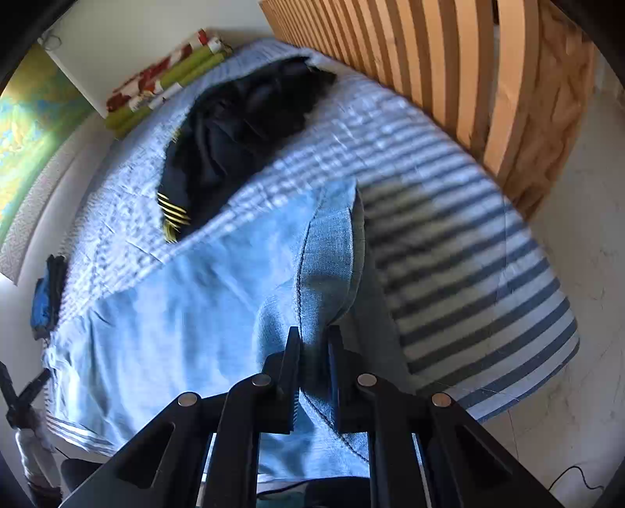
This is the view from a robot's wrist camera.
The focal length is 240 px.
In this picture, how far from the camera is the jeans near (324, 274)?
Answer: 13.1 cm.
does the camera sit more than 10 cm from point (299, 215)
Answer: Yes.
Please determine whether point (259, 421) is closer to the camera than point (126, 203).
Answer: Yes.
Can you tell how far point (498, 195) is from the camera?
Answer: 16.5 cm.
how far apart point (126, 203) and the jeans near (324, 274)
Answer: 55.6 cm.
Which is the more distant of point (368, 177) and point (375, 431)?
Answer: Point (368, 177).
